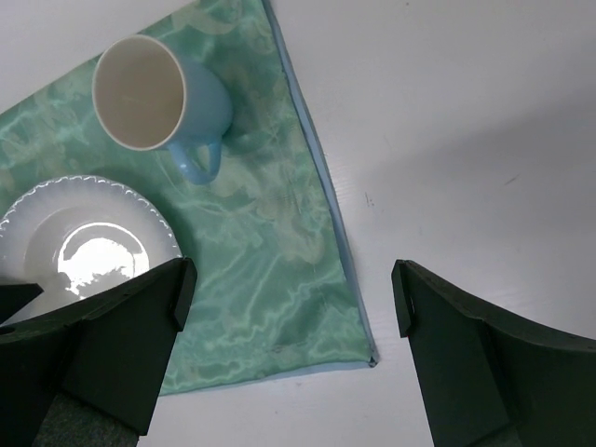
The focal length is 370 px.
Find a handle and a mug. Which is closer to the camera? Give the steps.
Handle: at (193, 172), depth ≈ 28.1 cm
Mug: at (158, 100), depth ≈ 33.0 cm
Compare the depths: 28.1 < 33.0
Closer to the camera: handle
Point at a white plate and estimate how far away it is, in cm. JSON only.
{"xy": [79, 235], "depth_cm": 41.8}
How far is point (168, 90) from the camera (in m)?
0.336
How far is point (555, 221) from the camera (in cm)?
30.4
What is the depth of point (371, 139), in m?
0.330
